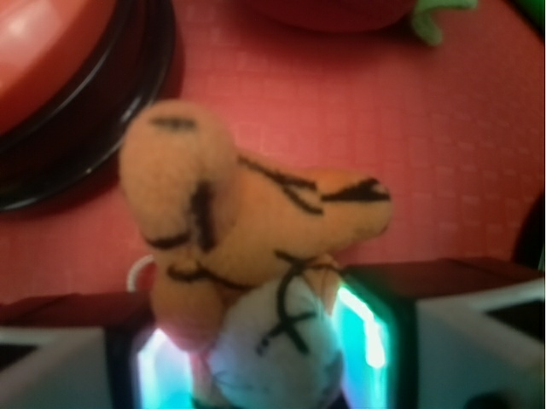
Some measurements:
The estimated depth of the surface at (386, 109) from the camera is 0.085 metres.
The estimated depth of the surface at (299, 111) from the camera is 0.082 metres.
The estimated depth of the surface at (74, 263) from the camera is 0.071 metres.
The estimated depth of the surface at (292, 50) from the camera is 0.084 metres.
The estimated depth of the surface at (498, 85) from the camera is 0.092 metres.
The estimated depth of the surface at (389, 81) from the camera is 0.086 metres.
